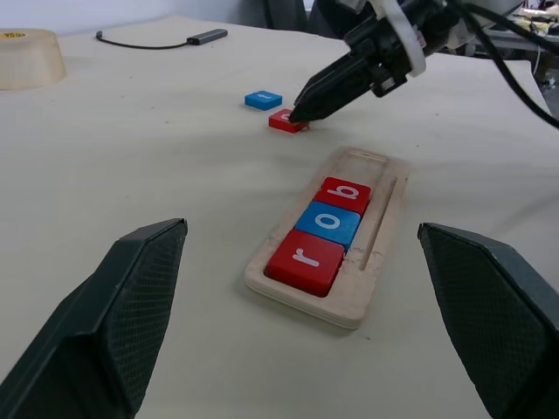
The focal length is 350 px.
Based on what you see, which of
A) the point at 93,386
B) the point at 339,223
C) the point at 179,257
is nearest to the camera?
the point at 93,386

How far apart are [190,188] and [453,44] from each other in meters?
0.237

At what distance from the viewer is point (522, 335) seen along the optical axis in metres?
0.062

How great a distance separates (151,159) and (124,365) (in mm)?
255

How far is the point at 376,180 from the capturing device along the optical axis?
0.269 m

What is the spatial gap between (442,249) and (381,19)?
225 mm

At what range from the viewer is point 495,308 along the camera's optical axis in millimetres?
69

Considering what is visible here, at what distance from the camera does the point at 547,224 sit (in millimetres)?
245

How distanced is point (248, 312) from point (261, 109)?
10.94 inches

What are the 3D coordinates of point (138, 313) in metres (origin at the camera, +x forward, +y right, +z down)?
(0.069, -0.028, 0.021)

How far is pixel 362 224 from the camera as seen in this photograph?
0.723 ft

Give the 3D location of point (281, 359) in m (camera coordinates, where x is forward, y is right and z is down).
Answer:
(0.157, 0.001, 0.068)

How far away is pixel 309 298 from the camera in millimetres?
171

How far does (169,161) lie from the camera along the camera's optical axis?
0.292 metres

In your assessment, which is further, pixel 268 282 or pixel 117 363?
pixel 268 282

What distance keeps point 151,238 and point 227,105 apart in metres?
0.356

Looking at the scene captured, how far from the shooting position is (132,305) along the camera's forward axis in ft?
0.218

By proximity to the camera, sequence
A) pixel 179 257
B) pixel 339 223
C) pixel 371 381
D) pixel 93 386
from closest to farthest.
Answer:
pixel 93 386
pixel 179 257
pixel 371 381
pixel 339 223

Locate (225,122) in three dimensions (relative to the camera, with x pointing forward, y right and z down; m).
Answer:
(0.366, -0.057, -0.095)

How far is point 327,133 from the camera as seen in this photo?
1.142 ft

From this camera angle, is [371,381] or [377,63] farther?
[377,63]

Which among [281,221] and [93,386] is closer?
[93,386]

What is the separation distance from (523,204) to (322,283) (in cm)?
19.6
